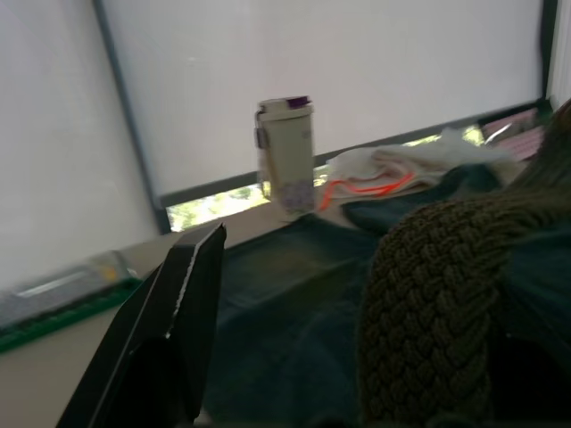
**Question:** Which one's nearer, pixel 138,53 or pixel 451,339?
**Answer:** pixel 451,339

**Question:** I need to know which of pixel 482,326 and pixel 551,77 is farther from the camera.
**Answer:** pixel 551,77

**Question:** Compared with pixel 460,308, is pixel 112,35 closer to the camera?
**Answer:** no

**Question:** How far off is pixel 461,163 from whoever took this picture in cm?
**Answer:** 60.6 cm

